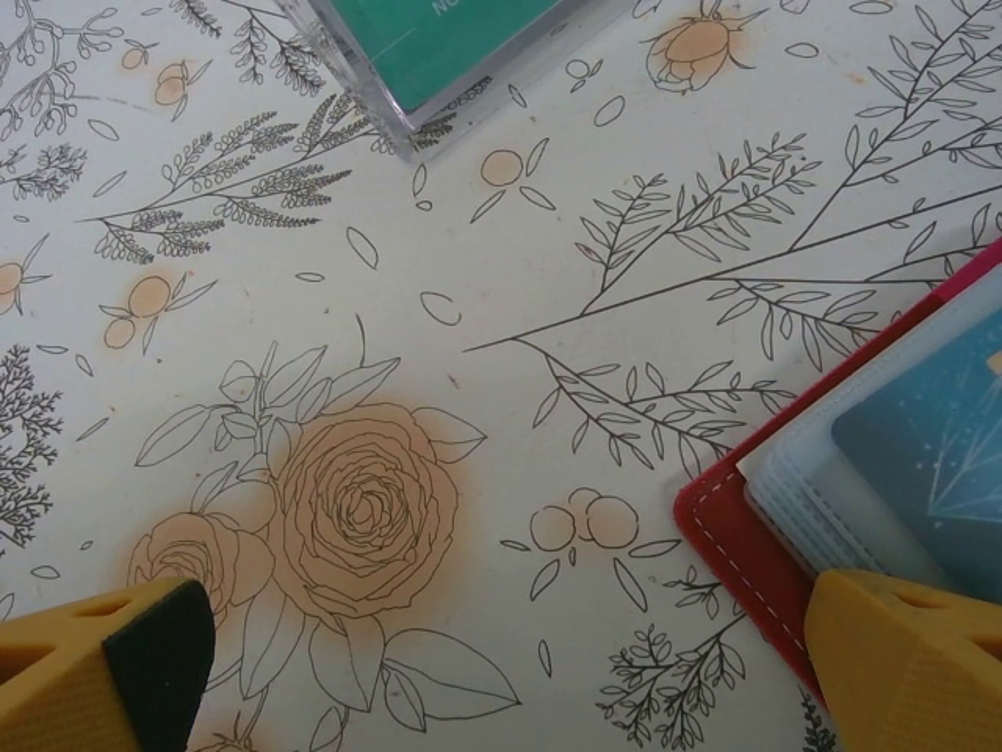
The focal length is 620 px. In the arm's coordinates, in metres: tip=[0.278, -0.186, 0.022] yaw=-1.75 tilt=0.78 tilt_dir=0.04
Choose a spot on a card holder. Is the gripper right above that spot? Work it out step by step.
Card holder: at (724, 525)
Going straight down, the gripper lands at: (527, 601)
Gap right in the picture ~ 0.034 m
Gap up in the picture ~ 0.012 m
Picture right, in the arm's axes = (cos(yaw), sin(yaw)) = (cos(-1.75), sin(-1.75)) = (-0.178, -0.984)
Picture up, in the arm's axes = (-sin(yaw), cos(yaw)) = (0.984, -0.178)
Move = gap right * picture right + gap up * picture up = 0.034 * (-0.178, -0.984) + 0.012 * (0.984, -0.178) = (0.006, -0.036) m
New position = tip + move = (0.278, -0.186) + (0.006, -0.036) = (0.284, -0.222) m
Distance to move = sqrt(0.006**2 + (-0.036)**2) = 0.036 m
Lined up (within 0.02 m)? 0.036 >= 0.02, so no
